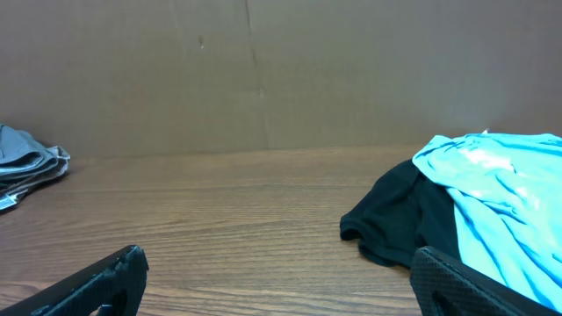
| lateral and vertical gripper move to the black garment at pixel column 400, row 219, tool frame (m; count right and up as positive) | [0.153, -0.149] |
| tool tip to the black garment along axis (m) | 0.221 |
